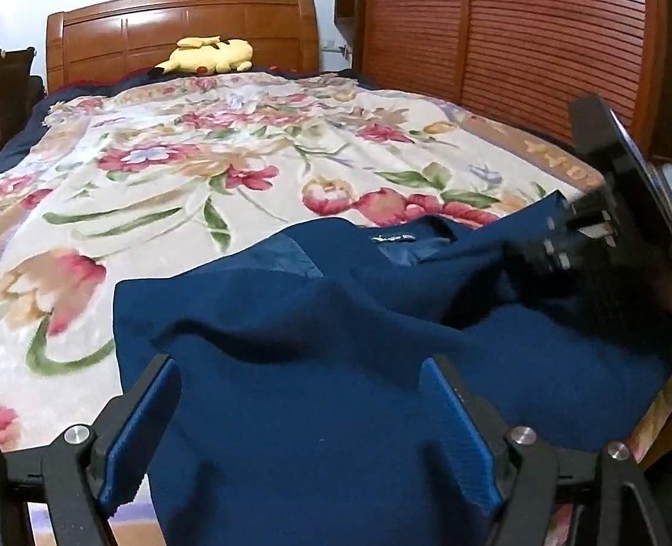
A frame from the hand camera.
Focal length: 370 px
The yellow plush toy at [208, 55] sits 1.346 m from the camera.
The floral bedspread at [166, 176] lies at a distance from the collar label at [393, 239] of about 0.380 m.
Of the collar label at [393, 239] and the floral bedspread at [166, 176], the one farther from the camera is the floral bedspread.
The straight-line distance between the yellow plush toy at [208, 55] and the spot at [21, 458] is 1.704 m.
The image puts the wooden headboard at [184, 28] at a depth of 1.378 m.
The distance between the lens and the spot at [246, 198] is 0.480 m.
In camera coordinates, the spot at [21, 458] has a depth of 0.055 m.
